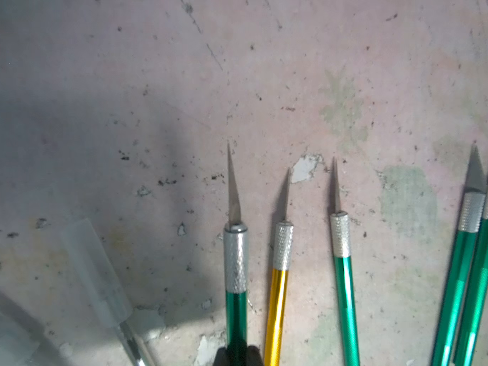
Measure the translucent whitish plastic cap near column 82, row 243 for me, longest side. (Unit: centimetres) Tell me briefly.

Somewhere around 4.1 cm.

